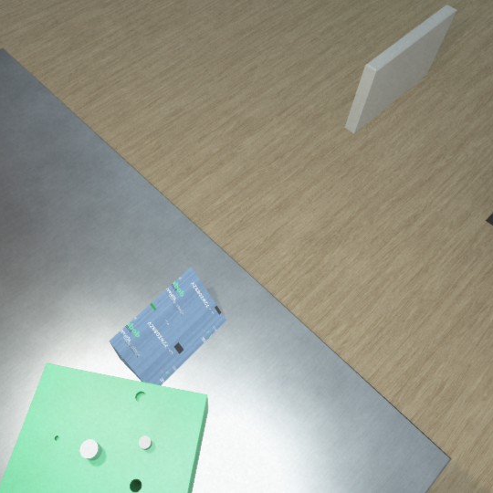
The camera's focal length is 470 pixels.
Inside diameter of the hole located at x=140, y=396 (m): 0.009 m
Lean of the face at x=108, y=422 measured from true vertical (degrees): 90 degrees
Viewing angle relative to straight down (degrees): 30 degrees
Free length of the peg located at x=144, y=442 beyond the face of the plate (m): 0.010 m
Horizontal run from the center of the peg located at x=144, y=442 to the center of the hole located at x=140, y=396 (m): 0.039 m
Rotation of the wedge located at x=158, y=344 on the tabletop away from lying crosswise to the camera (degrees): 48 degrees
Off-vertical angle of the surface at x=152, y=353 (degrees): 41 degrees
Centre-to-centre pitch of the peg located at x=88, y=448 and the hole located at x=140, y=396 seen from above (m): 0.057 m
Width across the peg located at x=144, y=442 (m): 0.010 m
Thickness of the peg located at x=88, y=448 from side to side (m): 0.014 m
